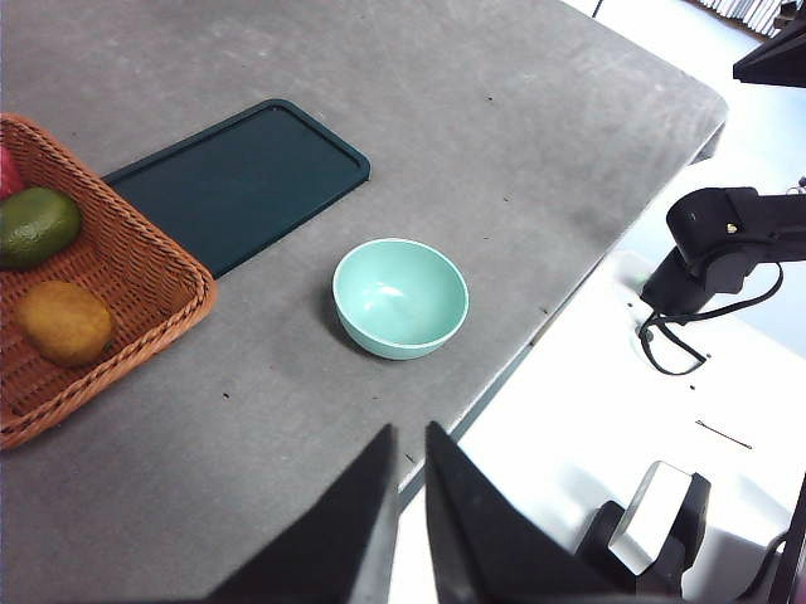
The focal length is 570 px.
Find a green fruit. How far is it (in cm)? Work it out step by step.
Location: (37, 228)
Edges: (41, 186), (41, 263)
Apparent size = 263 - 186 = 77 px
Actual size: about 6.3 cm
Depth = focal length * actual size / apparent size = 570 * 6.3 / 77 = 46.6 cm
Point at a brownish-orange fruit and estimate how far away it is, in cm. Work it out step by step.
Location: (63, 322)
Edges: (26, 293), (104, 351)
Apparent size = sqrt((104 - 26)^2 + (351 - 293)^2) = 97 px
Actual size: about 6.9 cm
Depth = focal length * actual size / apparent size = 570 * 6.9 / 97 = 40.5 cm
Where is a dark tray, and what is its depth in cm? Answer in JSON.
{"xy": [239, 183], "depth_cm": 60.4}
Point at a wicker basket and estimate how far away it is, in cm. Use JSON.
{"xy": [119, 271], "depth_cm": 49.9}
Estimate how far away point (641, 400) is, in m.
0.546
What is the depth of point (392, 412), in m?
0.490
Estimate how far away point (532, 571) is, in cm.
7.1
